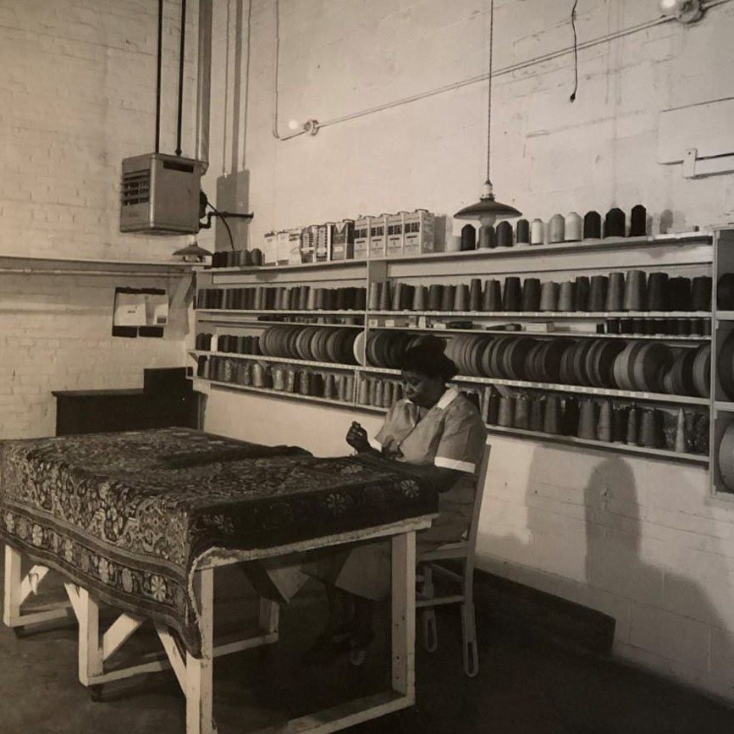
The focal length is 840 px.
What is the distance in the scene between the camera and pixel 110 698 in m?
3.51

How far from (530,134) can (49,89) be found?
436 cm

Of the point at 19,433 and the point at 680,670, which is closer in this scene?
the point at 680,670

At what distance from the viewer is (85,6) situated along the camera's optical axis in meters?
7.20

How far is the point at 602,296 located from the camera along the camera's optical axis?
13.6 feet

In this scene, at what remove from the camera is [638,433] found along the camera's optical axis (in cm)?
397

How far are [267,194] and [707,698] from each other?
16.6 ft

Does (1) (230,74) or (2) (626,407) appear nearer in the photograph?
(2) (626,407)

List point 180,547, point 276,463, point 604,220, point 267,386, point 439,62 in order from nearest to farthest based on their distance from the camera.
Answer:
point 180,547 < point 276,463 < point 604,220 < point 439,62 < point 267,386

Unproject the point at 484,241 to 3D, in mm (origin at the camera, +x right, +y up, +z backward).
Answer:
(662, 705, -4700)

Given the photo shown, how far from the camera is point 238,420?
7.14m

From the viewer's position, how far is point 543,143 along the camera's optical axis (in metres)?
4.70

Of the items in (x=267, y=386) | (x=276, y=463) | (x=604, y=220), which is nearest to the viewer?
(x=276, y=463)

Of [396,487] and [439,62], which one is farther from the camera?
[439,62]

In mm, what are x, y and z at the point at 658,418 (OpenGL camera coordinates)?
(1365, -242, -3911)

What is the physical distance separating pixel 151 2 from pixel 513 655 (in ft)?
21.0

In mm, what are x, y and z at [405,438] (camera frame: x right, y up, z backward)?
(186, -351, -4090)

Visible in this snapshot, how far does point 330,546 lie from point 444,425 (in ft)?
2.75

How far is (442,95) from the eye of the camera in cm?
538

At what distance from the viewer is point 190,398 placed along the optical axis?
24.8 feet

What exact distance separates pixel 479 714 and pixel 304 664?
33.8 inches

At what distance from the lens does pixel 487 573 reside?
4790 millimetres

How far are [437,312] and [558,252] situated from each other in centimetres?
85
